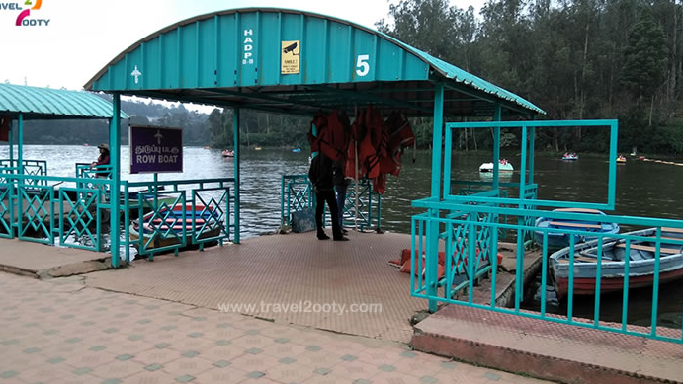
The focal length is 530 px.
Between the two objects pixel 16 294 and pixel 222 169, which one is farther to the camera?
pixel 222 169

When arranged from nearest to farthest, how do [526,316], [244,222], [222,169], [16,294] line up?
[526,316], [16,294], [244,222], [222,169]

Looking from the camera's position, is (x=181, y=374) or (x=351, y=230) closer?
(x=181, y=374)

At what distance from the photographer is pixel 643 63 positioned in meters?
60.3

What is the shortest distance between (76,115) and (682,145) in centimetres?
6408

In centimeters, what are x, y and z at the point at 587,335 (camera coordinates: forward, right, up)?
(441, 206, -120)

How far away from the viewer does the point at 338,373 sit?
13.1 ft

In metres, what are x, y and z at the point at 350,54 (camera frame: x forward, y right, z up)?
(5.84, 0.10, 1.51)

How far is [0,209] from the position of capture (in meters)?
12.1

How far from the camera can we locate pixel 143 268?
750 centimetres

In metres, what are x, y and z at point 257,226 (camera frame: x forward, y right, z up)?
(17.88, -2.82, -1.16)

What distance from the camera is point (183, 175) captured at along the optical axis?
44051 millimetres

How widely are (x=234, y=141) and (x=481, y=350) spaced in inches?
256

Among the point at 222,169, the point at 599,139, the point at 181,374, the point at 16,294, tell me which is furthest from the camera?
the point at 599,139

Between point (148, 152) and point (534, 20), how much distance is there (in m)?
79.7

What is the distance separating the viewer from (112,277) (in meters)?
6.91

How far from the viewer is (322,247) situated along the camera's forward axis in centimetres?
916

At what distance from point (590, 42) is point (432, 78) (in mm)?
74795

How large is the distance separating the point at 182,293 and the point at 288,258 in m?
2.31

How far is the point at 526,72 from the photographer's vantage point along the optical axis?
71921 mm

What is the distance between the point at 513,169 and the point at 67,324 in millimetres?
46916

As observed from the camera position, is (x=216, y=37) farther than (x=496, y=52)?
No

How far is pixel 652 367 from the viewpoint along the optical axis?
3707 millimetres
